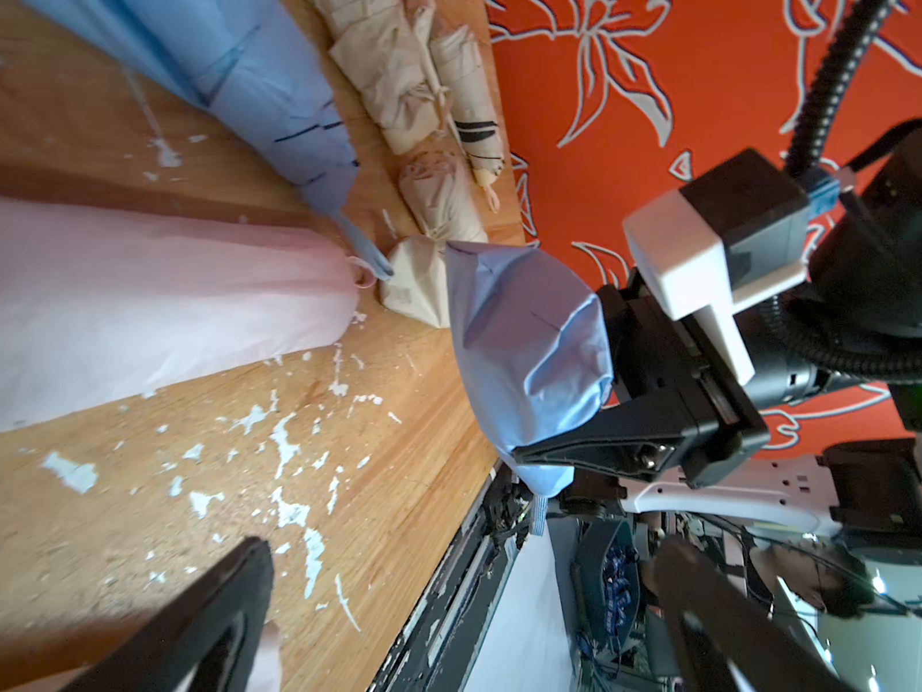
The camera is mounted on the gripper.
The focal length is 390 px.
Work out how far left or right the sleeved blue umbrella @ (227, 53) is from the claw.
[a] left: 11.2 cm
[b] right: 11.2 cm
[a]
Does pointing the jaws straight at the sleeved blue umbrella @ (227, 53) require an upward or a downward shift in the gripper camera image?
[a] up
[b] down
[a]
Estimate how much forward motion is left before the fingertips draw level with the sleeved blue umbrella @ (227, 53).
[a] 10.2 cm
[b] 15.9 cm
[b]
